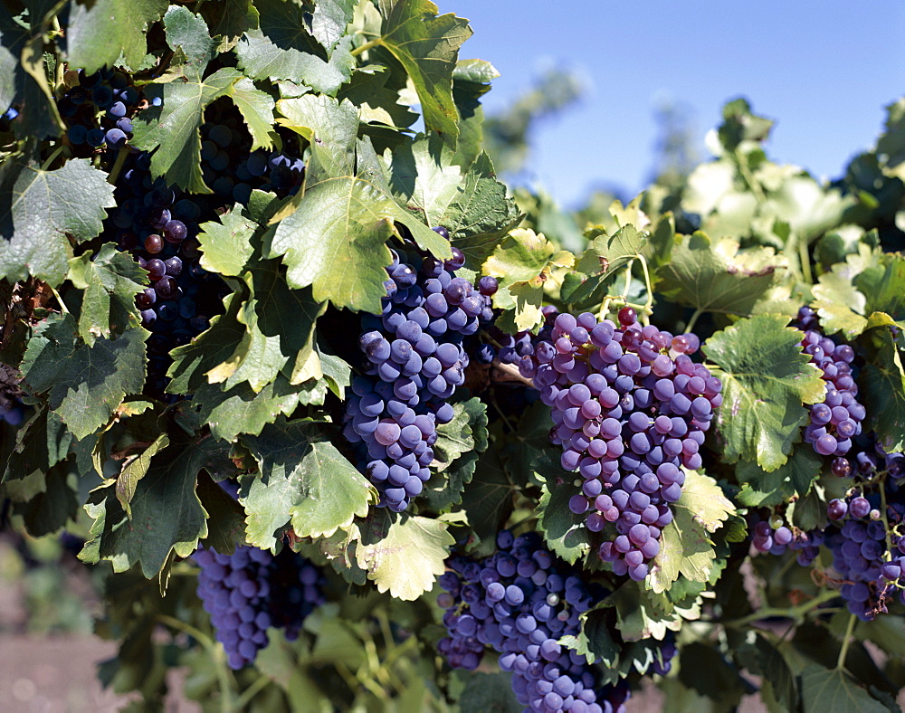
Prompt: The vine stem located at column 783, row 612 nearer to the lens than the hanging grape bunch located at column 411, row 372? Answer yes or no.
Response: no

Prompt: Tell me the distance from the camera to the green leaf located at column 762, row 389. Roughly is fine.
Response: around 56 cm

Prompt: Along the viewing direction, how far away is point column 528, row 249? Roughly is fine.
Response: around 56 cm

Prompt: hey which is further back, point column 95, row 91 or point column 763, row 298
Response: point column 763, row 298

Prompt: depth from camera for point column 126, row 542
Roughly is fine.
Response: around 53 cm

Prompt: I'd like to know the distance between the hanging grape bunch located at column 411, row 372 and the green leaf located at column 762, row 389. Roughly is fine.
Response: around 21 cm

